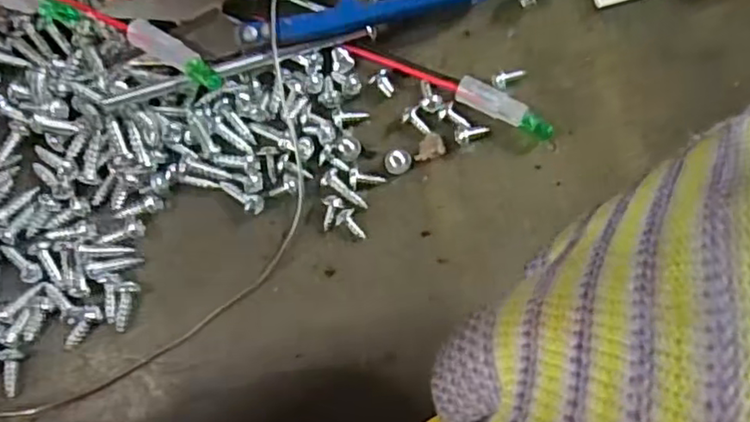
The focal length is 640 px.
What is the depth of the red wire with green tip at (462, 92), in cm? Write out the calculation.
Edge pixels: (349, 44), (553, 136)
True size ~ 5.9 cm
Size in the image = sqrt((553 - 349)**2 + (136 - 44)**2) = 224 px
Depth = focal length * true size / size in the image = 640 * 5.9 / 224 = 16.9 cm
